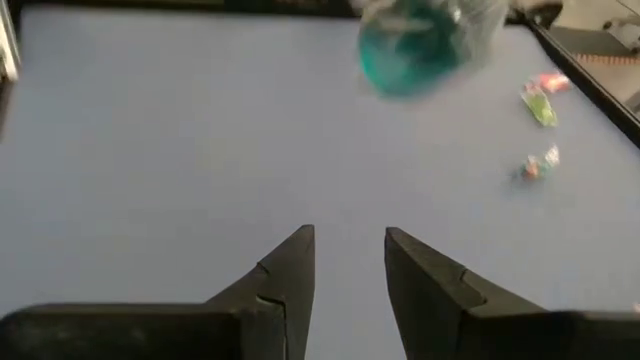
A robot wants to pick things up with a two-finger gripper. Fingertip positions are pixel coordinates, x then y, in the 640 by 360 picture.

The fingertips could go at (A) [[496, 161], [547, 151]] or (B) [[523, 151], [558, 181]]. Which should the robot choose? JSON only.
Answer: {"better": "B", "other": "slips"}

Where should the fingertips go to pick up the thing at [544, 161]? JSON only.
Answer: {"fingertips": [[519, 154], [547, 181]]}

